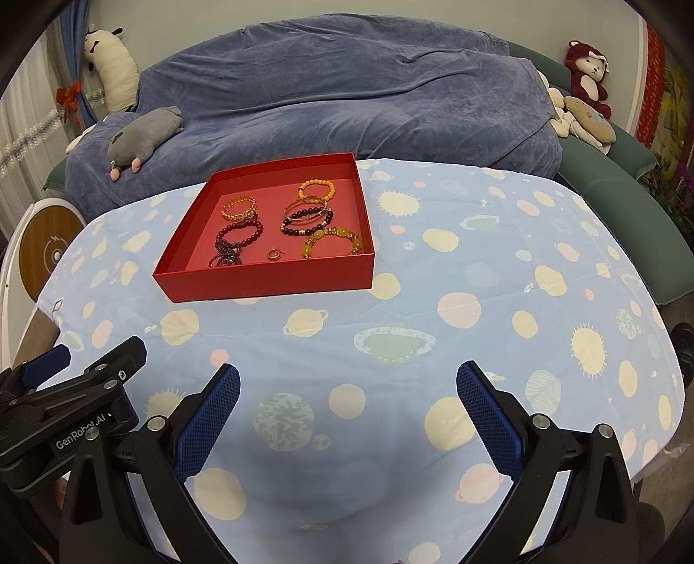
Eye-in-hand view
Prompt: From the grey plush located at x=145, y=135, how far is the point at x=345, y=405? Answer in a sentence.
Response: The vector from the grey plush located at x=145, y=135 to the point at x=345, y=405 has a length of 48.6 inches.

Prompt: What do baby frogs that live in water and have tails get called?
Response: Tadpoles

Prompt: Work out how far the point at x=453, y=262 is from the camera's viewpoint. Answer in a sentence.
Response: Looking through the camera, the point at x=453, y=262 is about 11.8 inches away.

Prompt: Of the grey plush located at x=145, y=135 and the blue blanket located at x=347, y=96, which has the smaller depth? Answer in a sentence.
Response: Of the grey plush located at x=145, y=135 and the blue blanket located at x=347, y=96, nearest the camera position is the grey plush.

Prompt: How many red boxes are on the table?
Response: There is one red box on the table.

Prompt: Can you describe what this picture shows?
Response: Two dark gripper fingers with blue pads reach over a cloth-covered table holding an open tray of bracelets, with a draped sofa and stuffed toys behind it.

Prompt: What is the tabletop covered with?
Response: It is covered with a light blue cloth that has a pattern of planets and other round shapes.

